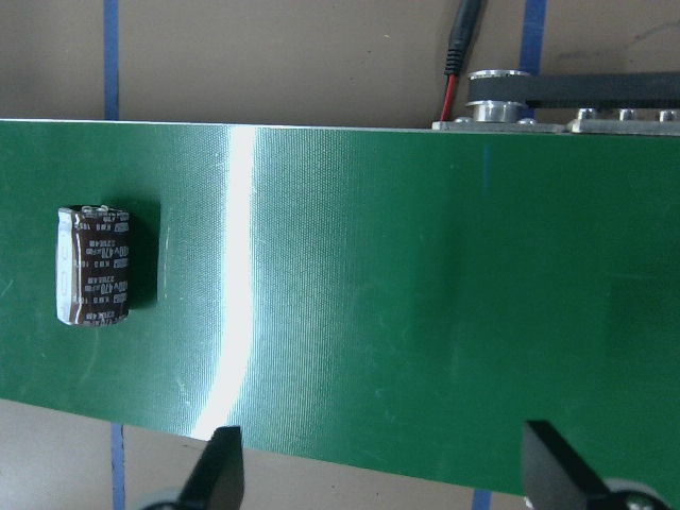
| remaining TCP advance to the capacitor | 6.6 cm |
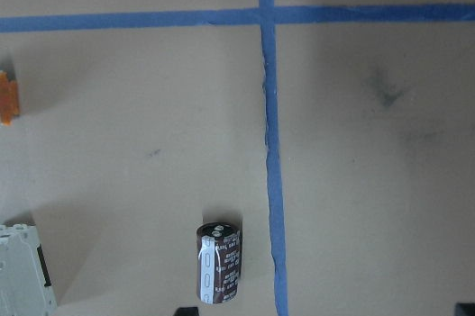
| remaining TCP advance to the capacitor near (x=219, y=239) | 12.3 cm |
